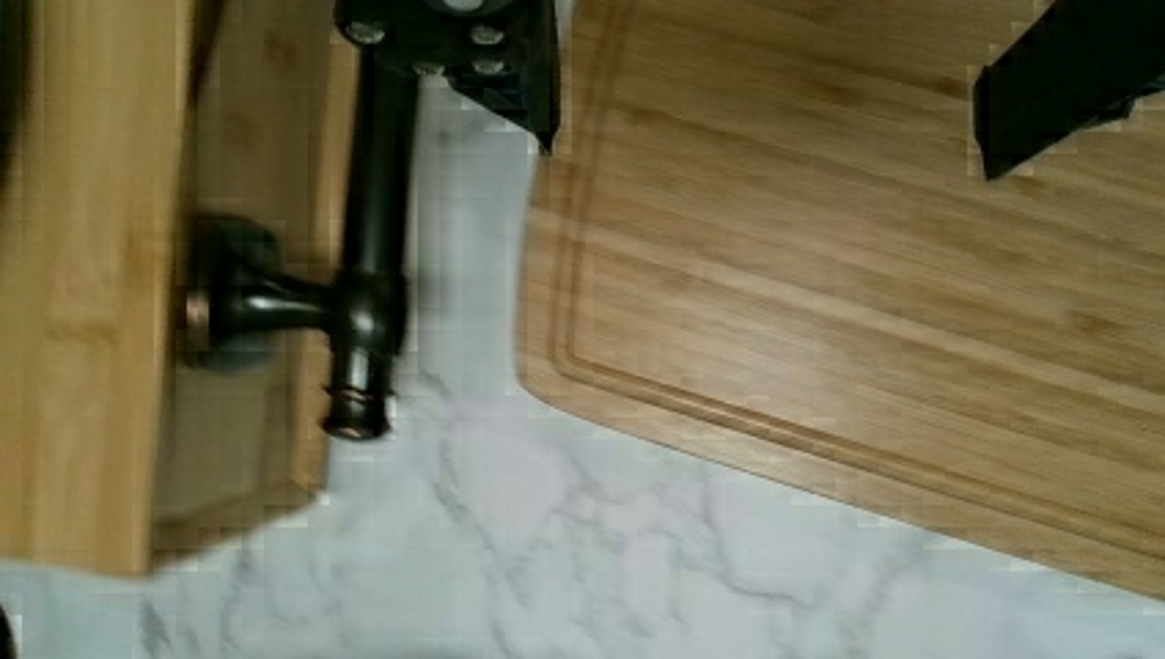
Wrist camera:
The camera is 0.364 m above the countertop.
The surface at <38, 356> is 0.130 m above the countertop.
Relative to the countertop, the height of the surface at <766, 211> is 0.016 m.
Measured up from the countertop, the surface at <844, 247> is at 0.016 m.
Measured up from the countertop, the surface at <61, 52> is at 0.130 m.
